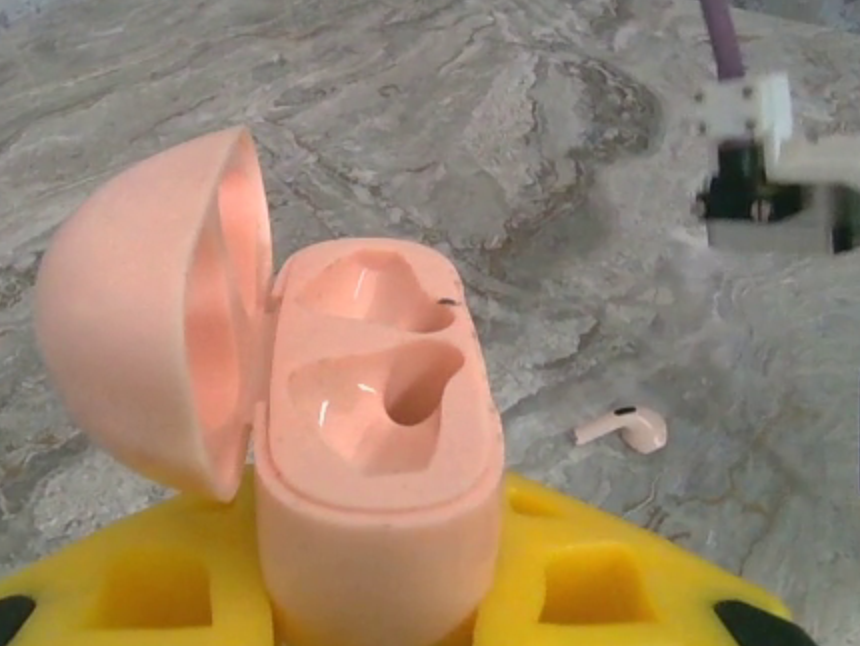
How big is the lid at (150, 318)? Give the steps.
Actual size ≈ 3.0 cm
Opposite edges: (139, 472), (163, 153)
Size in the image = √((163 − 139)² + (472 − 153)²) = 320 px
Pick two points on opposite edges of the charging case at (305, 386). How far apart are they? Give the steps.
Actual size ≈ 4.6 cm
Opposite edges: (111, 182), (490, 580)
Size in the image = √((490 − 111)² + (580 − 182)²) = 550 px
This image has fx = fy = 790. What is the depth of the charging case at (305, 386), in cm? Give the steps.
Depth = focal length × actual size / size in the image = 790 × 4.6 / 550 = 6.6 cm
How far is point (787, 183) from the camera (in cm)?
21.0
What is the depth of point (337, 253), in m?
0.09
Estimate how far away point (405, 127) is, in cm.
44.6
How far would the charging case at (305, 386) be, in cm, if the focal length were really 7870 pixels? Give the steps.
Depth = focal length × actual size / size in the image = 7870 × 4.6 / 550 = 65.8 cm
